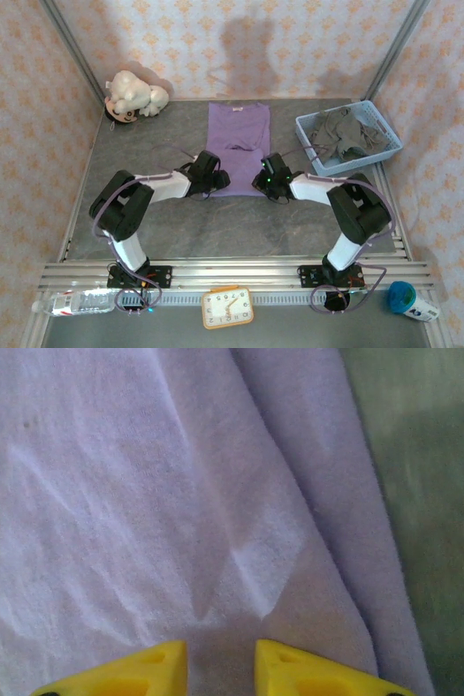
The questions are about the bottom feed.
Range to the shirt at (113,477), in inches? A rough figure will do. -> 4in.
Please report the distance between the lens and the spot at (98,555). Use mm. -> I'd estimate 117mm.
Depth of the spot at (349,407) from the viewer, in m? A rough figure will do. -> Somewhere near 0.08m.
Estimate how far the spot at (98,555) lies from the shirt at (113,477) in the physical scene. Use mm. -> That's roughly 28mm.
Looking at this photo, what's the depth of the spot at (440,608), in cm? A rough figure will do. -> I'd estimate 7cm.
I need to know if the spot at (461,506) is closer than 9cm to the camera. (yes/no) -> yes
